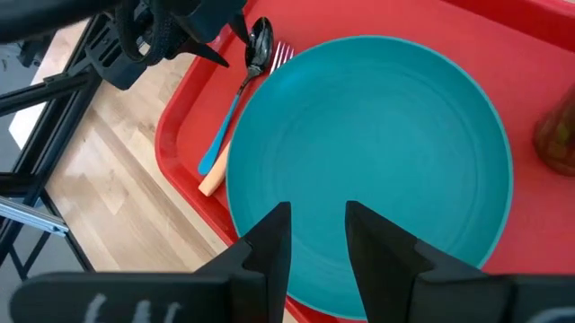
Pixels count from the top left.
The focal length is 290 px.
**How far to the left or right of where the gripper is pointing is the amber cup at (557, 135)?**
right 17.0 centimetres

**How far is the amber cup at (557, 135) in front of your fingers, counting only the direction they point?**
9.2 centimetres

